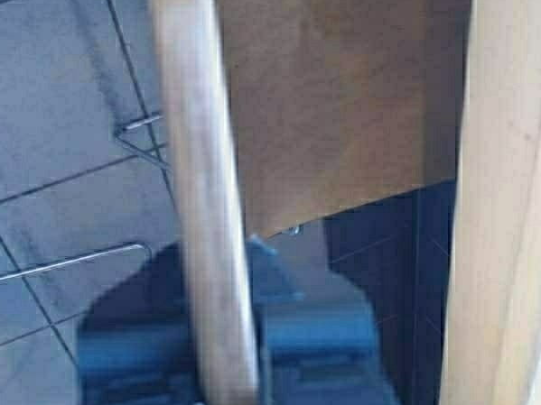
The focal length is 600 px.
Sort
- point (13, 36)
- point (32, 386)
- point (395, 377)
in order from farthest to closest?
point (395, 377)
point (32, 386)
point (13, 36)

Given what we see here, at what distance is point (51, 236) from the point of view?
88.0cm

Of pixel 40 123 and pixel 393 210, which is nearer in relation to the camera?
pixel 40 123

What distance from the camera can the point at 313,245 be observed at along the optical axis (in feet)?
3.627

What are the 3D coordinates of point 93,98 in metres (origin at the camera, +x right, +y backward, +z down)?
(-0.238, -0.803, -0.140)

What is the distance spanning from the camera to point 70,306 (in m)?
0.955

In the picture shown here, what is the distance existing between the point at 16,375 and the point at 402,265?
756 mm

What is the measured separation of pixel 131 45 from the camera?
2.587 feet

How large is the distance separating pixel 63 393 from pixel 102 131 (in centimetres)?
50.1

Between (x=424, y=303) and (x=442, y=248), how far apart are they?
0.163m

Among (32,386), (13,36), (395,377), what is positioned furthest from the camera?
(395,377)

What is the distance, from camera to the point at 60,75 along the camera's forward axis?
0.770 m

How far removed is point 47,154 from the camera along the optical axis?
0.816 meters

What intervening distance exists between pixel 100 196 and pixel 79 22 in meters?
0.254

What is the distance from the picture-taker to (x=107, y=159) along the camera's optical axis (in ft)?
2.804

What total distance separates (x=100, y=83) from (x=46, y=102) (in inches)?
2.91

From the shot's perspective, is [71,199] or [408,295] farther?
[408,295]

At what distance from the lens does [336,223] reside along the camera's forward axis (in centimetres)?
110.6

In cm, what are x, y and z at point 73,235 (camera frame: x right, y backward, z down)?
(-29.6, -89.4, 5.0)

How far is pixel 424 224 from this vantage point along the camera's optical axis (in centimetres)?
118.8

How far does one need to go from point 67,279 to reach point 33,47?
36.5cm

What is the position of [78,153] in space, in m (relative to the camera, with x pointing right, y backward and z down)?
(-0.269, -0.833, -0.068)

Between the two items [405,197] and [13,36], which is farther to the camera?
[405,197]
